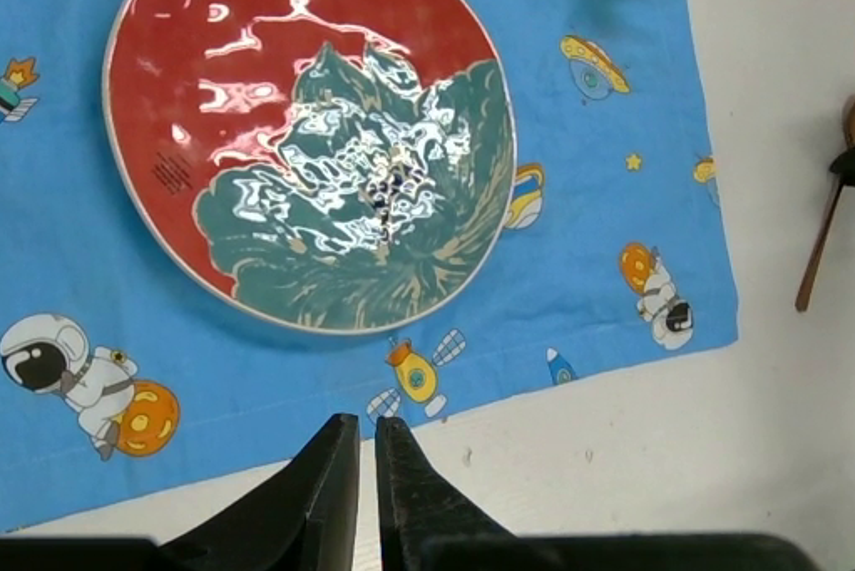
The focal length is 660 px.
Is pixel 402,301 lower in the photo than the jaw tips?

No.

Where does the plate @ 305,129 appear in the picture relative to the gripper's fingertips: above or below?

The plate @ 305,129 appears above the gripper's fingertips in the picture.

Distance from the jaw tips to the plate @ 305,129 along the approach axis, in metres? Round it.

0.22 metres or so.

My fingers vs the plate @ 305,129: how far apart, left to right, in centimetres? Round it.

That's 4 centimetres left.

